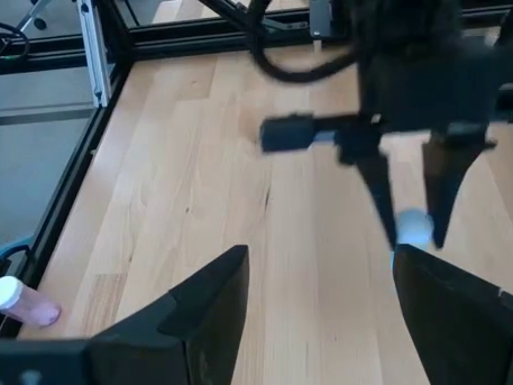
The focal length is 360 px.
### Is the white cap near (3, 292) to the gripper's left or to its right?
left

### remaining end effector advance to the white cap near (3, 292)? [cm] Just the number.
15.2

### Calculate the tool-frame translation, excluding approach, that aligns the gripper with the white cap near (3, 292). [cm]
left 24.8, down 12.2

